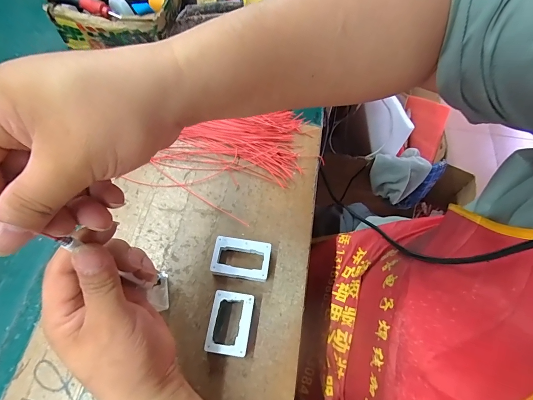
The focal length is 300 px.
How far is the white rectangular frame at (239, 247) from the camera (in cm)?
33.1
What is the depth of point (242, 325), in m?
0.29
